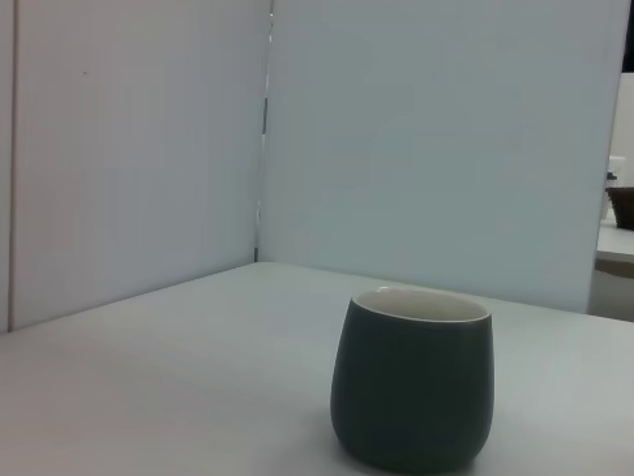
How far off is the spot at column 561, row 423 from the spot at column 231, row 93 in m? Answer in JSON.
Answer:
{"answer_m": 0.538}
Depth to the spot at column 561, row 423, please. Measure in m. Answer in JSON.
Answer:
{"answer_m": 0.526}
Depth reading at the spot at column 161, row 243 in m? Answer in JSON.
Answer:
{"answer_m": 0.815}
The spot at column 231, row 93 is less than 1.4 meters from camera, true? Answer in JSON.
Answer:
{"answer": true}
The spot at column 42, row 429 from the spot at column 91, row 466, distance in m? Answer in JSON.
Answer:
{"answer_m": 0.059}
